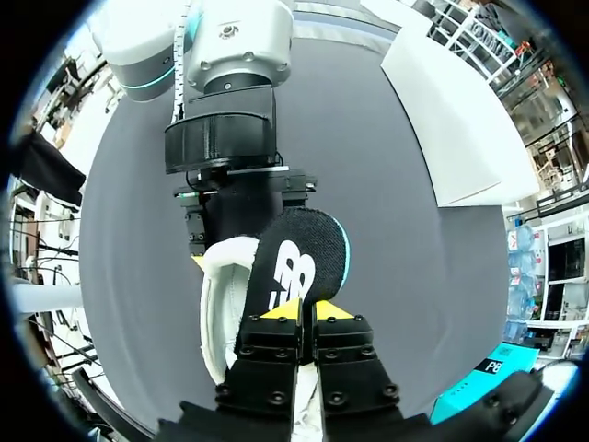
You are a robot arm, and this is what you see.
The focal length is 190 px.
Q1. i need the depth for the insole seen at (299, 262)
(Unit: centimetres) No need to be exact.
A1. About 11cm

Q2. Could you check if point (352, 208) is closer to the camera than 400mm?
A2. Yes

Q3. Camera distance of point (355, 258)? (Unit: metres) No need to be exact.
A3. About 0.23m

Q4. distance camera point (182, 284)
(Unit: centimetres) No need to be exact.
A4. About 20cm

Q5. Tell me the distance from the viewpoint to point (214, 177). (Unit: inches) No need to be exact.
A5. About 6in

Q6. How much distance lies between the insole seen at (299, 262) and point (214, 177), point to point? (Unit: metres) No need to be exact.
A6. About 0.10m

